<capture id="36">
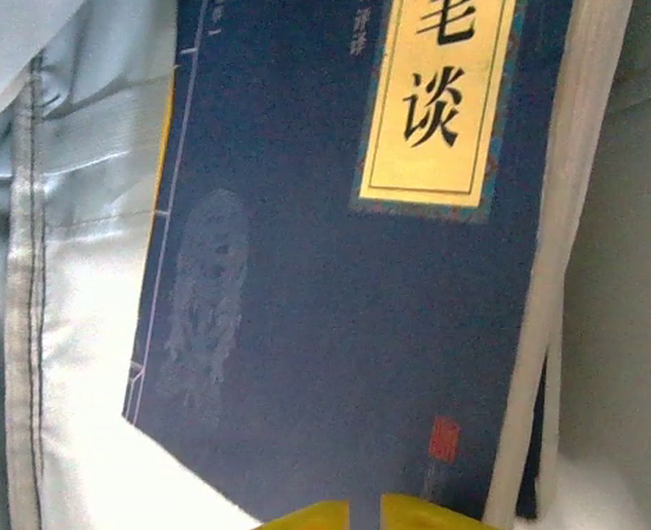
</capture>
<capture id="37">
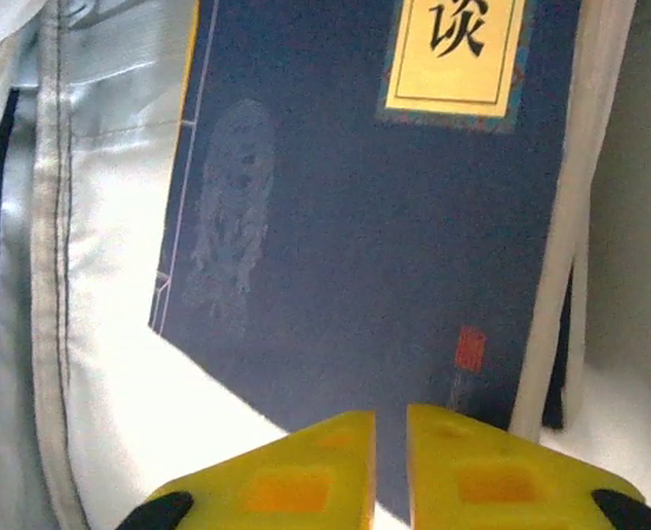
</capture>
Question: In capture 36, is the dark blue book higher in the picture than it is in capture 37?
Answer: No.

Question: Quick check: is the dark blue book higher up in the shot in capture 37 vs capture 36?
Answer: Yes.

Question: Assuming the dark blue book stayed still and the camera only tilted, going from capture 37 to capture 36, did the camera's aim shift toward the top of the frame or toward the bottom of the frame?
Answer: Toward the top of the frame.

